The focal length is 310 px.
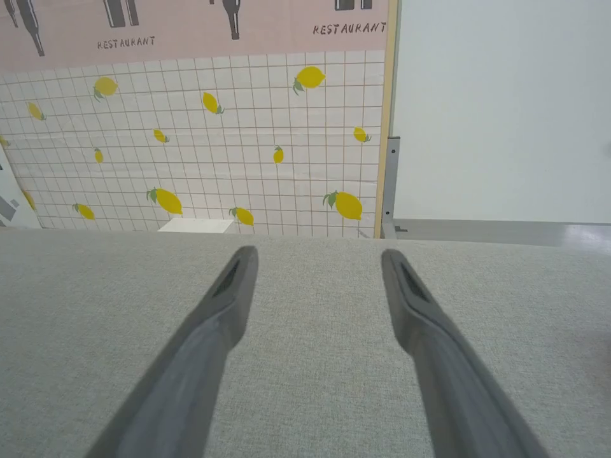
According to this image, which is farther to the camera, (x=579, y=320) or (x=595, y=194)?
(x=595, y=194)

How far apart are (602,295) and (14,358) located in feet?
1.891

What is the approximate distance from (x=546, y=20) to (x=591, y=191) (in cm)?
54.9

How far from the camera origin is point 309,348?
0.265 meters

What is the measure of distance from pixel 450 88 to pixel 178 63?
772mm

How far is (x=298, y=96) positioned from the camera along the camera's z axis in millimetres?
828

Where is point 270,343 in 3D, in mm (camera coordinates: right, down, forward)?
(-30, 99, 272)

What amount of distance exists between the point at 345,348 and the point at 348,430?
0.068 metres

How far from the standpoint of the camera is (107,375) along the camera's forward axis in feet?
0.818

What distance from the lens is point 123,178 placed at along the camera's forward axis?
102.5cm

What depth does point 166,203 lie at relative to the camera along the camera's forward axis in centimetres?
104.5

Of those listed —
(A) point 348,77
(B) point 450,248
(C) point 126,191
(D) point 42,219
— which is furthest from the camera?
(D) point 42,219

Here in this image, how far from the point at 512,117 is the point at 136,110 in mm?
1112

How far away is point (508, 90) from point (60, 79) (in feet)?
4.283

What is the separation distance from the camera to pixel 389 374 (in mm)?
241

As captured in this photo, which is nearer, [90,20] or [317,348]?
[317,348]

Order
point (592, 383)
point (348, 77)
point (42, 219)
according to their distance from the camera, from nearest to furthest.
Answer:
point (592, 383), point (348, 77), point (42, 219)

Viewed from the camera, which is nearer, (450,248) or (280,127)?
(450,248)

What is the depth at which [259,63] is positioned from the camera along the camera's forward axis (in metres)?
0.806

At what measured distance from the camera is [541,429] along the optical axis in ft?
0.648

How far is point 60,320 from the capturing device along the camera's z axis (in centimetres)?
30.8

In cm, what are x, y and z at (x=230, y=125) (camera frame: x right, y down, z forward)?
(-21.3, -29.3, 88.9)

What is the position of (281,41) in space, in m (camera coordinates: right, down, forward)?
(-0.059, -0.468, 0.776)
